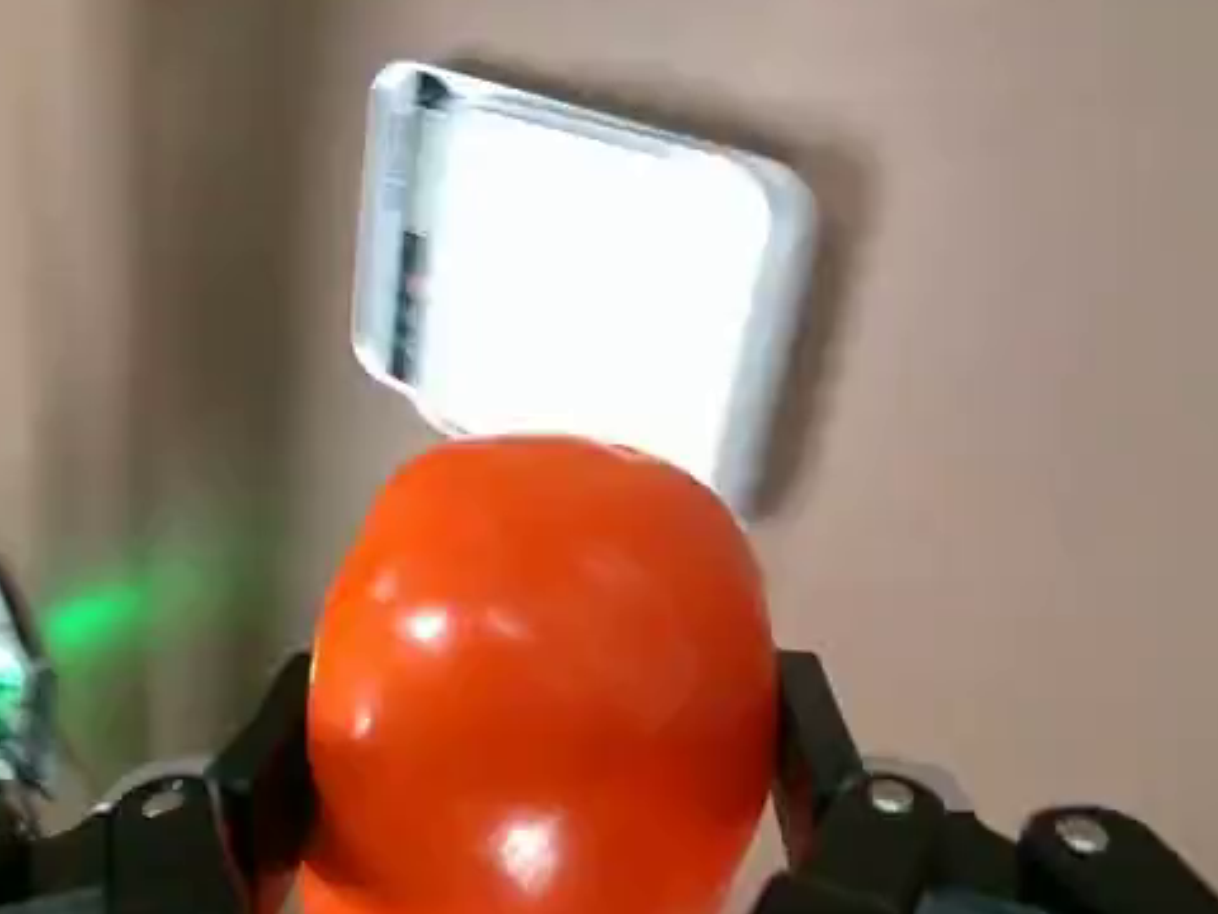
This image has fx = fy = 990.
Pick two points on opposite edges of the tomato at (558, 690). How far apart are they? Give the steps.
Physical size ≈ 6.2 cm
Endpoints: (310, 690), (775, 690)
Size in the image = 775 - 310 = 465 px
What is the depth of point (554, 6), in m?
0.38
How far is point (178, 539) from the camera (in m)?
0.64
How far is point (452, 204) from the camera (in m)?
0.40
